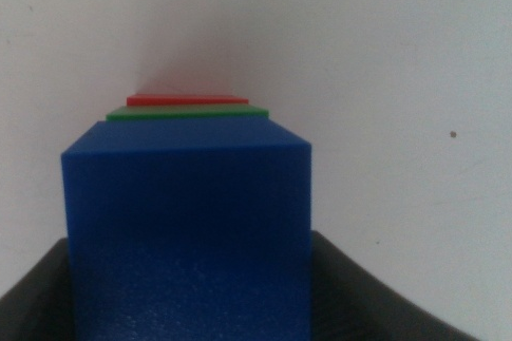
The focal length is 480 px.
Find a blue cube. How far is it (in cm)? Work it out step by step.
Pixel: (186, 187)
Endpoints: (68, 229), (309, 229)
Size in the image = 309 - 68 = 241 px
True size ≈ 5.0 cm
Depth = focal length * true size / size in the image = 480 * 5.0 / 241 = 10.0 cm
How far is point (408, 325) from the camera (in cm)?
7.5
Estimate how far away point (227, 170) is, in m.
0.099
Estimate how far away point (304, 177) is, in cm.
9.9
